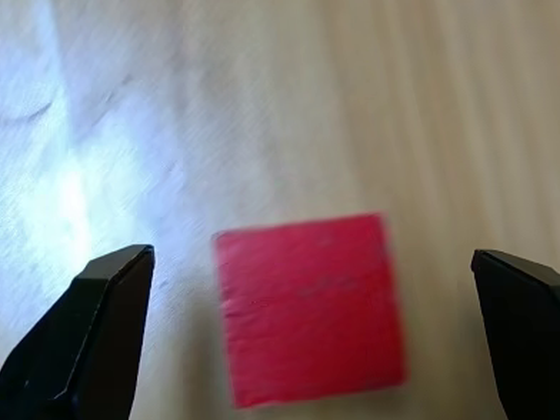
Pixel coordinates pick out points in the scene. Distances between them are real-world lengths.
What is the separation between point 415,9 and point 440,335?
0.101 meters

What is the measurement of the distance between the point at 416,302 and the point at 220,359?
0.058m

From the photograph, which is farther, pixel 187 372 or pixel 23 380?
pixel 187 372

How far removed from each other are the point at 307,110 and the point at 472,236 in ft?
0.202

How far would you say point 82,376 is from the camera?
8.1 centimetres

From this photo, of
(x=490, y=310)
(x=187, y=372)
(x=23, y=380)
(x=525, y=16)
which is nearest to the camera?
(x=23, y=380)

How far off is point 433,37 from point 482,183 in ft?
0.159

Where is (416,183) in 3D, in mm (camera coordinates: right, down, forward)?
(41, -8, 170)

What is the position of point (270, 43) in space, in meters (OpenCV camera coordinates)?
(-0.003, -0.051, 0.176)

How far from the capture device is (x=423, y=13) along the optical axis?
18.2cm

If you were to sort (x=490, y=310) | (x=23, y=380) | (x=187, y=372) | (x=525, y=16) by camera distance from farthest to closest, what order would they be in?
1. (x=525, y=16)
2. (x=187, y=372)
3. (x=490, y=310)
4. (x=23, y=380)

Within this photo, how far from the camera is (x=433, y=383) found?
0.157 m

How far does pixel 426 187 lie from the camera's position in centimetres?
17.0

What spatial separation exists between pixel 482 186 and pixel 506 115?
25 mm

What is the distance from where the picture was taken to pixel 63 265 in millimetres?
157

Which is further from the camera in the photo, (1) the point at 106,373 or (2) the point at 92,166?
(2) the point at 92,166

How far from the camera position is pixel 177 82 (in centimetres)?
17.3

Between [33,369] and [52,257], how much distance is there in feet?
0.270

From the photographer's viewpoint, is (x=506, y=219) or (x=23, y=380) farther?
(x=506, y=219)

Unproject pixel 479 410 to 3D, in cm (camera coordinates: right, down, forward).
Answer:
(5.6, 5.7, 15.7)

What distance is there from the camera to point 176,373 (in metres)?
0.152

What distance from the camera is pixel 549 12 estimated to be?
0.185 m

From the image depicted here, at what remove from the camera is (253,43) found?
0.176 metres
